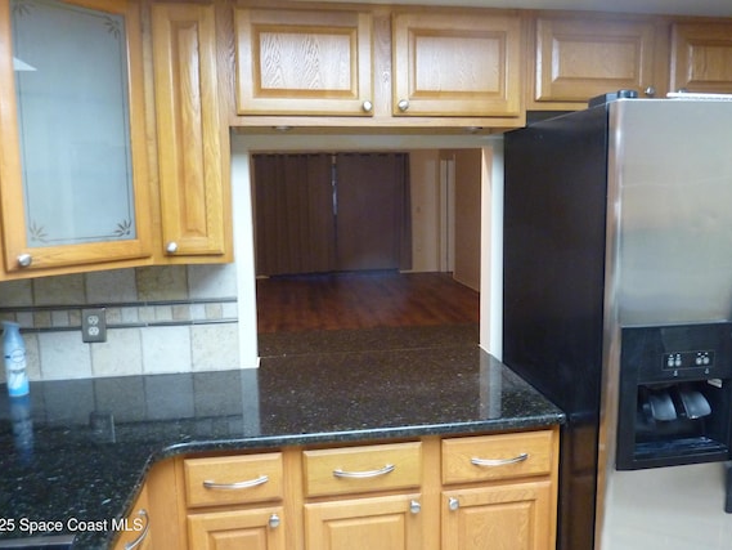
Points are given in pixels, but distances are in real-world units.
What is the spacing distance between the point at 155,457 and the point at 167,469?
0.30ft

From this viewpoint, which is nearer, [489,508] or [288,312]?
[489,508]

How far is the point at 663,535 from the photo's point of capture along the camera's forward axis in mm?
1523

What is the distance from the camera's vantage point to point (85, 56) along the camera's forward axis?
153 centimetres

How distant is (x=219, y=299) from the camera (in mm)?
2075

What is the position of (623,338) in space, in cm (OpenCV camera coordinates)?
(63, 16, 141)

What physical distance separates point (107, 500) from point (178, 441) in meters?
0.30

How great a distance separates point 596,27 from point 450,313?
1824 millimetres

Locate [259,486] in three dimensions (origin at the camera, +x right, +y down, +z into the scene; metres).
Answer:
(-0.29, 0.57, 1.55)

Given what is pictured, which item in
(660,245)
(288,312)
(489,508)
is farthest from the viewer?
(288,312)

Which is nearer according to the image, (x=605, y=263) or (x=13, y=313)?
(x=605, y=263)

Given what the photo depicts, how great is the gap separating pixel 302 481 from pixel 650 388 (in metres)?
0.96

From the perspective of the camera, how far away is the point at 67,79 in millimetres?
1503

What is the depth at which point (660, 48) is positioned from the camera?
1.85m

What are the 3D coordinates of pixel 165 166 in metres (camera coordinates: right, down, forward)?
(-0.58, -0.31, 1.68)

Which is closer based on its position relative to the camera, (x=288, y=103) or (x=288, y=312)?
(x=288, y=103)

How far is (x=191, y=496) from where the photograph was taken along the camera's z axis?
5.05 ft

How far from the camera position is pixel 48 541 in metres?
1.09

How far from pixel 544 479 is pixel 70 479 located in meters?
1.27

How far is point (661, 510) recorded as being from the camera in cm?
151

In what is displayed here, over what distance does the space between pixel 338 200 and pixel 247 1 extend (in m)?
6.88

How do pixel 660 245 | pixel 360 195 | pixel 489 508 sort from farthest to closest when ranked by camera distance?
1. pixel 360 195
2. pixel 489 508
3. pixel 660 245

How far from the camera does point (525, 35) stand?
179cm
